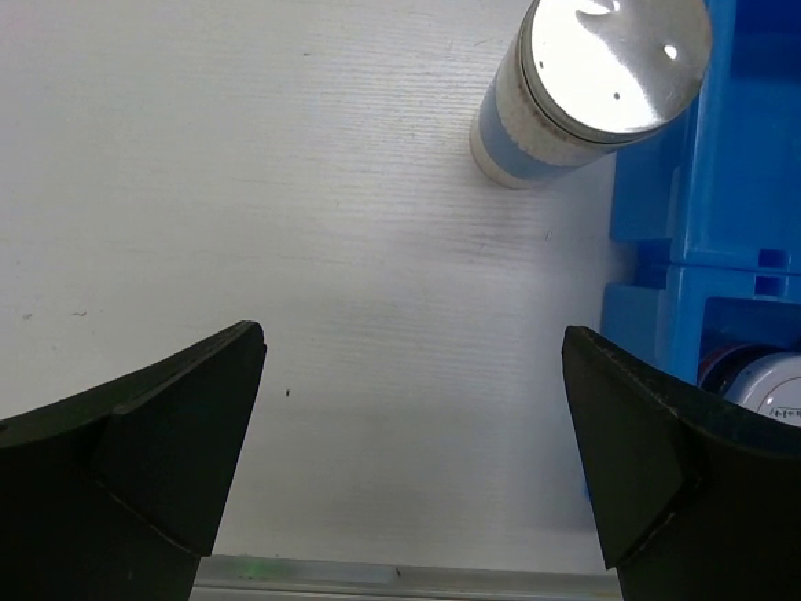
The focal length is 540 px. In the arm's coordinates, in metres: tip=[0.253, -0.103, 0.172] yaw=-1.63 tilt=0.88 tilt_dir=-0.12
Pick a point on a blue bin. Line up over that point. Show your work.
Blue bin: at (761, 180)
Spot straight below the gripper: (400, 302)
Offset right in the image ≈ 0.213 m
Offset up in the image ≈ 0.073 m
Image right, in the arm's axes = (cos(yaw), sin(yaw)) = (cos(-1.63), sin(-1.63)) = (-0.059, -0.998)
Image up, in the arm's axes = (-sin(yaw), cos(yaw)) = (0.998, -0.059)
Move = offset right * image right + offset up * image up = 0.213 * (-0.059, -0.998) + 0.073 * (0.998, -0.059) = (0.060, -0.217) m
Target = tip + move = (0.253, -0.103) + (0.060, -0.217) = (0.313, -0.320) m
Distance to move = sqrt(0.060^2 + (-0.217)^2) = 0.225 m
Lined up to begin with (within 0.02 m)? 0.225 >= 0.02, so no
